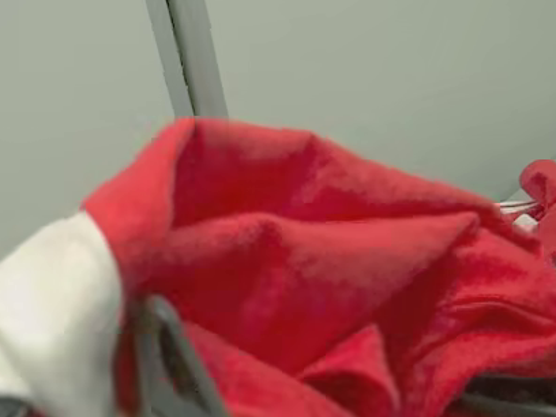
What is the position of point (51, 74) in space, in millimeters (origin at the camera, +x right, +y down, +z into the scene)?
(-236, -149, 703)

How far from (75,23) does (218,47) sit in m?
0.20

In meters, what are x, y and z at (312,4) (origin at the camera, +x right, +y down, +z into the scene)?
(0.039, -0.266, 0.976)

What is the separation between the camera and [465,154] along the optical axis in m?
1.29

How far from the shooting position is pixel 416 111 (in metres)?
1.17

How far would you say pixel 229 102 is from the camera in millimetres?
895

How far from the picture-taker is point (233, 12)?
88.2 cm

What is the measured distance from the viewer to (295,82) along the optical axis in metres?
0.97

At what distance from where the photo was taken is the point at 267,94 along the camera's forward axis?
3.089ft

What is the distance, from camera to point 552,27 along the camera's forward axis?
1.42 meters

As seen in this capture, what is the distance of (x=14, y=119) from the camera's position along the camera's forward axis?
67.2 centimetres

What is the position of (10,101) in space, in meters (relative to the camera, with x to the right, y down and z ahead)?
(-0.270, -0.118, 0.667)

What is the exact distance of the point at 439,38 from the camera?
1.19 m
